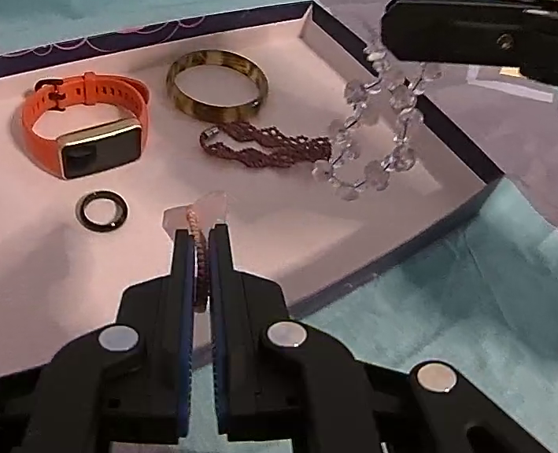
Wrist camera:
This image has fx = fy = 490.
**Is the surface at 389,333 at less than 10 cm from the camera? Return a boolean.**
false

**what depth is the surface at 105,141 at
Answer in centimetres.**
approximately 21.4 cm

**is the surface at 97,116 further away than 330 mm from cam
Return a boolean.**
false

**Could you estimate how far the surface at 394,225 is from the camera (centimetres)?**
approximately 25.6 cm

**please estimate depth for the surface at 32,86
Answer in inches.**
approximately 9.5 in

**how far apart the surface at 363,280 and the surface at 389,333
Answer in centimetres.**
approximately 2.9 cm

